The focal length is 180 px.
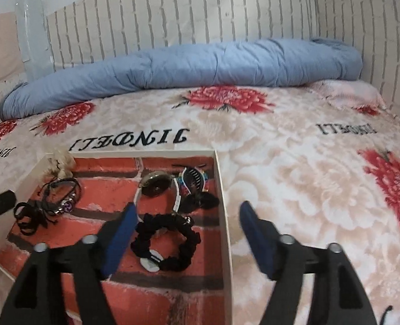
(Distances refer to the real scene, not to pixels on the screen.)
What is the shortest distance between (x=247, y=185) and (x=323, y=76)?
66.1 cm

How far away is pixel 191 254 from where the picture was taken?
162 mm

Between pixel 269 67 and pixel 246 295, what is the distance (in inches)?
27.24

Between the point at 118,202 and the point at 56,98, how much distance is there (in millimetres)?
702

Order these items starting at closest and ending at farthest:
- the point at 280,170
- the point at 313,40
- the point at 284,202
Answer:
the point at 284,202 → the point at 280,170 → the point at 313,40

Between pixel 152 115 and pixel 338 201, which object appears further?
pixel 152 115

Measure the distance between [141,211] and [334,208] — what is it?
26.0 cm

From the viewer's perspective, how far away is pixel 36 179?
0.768ft

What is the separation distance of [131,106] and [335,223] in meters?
0.571

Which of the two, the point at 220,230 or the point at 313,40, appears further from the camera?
the point at 313,40

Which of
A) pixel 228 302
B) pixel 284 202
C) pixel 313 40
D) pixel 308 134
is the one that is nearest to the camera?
pixel 228 302

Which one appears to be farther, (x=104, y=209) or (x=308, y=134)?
(x=308, y=134)

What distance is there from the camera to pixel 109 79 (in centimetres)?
58.4

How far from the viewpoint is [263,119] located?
15.69 inches

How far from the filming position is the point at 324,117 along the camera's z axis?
42.1 centimetres

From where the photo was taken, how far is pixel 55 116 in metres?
0.522

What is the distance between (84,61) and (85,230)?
1.158 m

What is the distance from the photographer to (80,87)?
576mm

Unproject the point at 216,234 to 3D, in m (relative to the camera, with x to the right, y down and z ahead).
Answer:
(0.019, 0.081, 0.193)

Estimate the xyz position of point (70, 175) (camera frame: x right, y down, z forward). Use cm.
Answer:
(-21.3, 2.4, 24.3)

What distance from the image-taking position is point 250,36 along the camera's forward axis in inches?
34.13

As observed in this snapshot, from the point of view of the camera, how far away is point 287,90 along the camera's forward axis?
1.984 ft

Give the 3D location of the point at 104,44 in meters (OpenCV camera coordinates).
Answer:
(-0.566, -0.714, 0.818)
